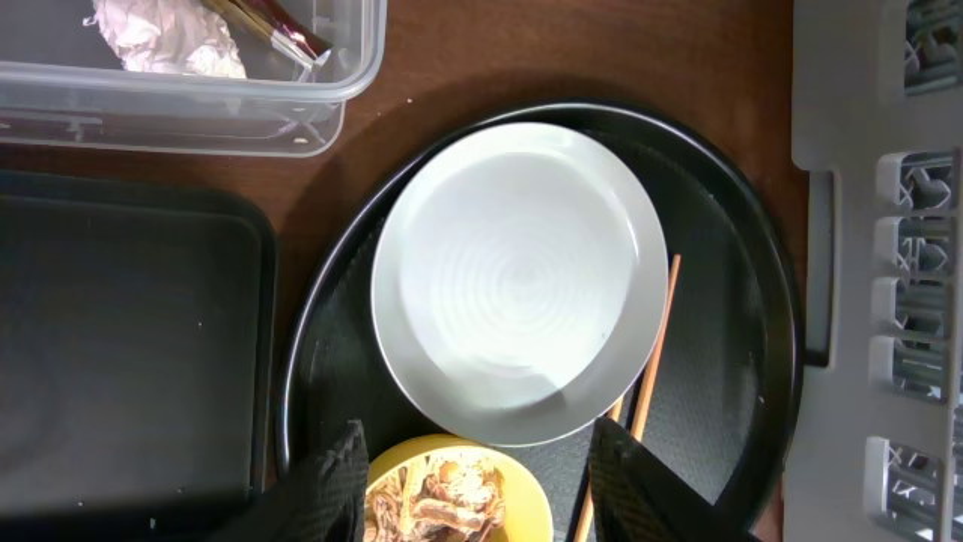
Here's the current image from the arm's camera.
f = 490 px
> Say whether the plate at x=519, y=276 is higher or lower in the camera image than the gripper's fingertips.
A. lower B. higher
B.
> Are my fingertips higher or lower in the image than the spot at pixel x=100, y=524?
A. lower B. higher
B.
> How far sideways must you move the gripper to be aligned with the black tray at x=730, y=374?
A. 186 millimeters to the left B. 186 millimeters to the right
B.
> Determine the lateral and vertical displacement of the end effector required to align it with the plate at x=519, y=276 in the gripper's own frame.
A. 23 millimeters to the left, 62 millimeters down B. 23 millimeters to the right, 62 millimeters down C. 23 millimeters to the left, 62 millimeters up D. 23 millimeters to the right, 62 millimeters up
B.
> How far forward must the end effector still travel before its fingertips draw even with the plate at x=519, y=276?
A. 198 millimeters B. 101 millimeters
A.
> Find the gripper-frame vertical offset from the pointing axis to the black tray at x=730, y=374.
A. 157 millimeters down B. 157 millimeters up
A.
